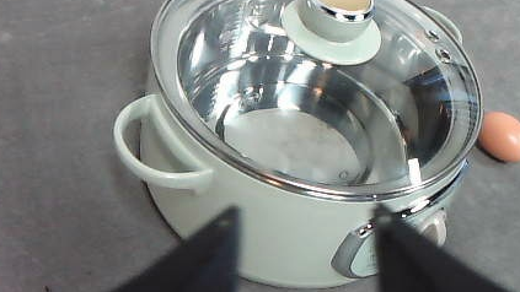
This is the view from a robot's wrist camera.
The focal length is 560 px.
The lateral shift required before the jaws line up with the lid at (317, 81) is one centimetre to the right.
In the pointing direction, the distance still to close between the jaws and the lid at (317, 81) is thirty-six centimetres.
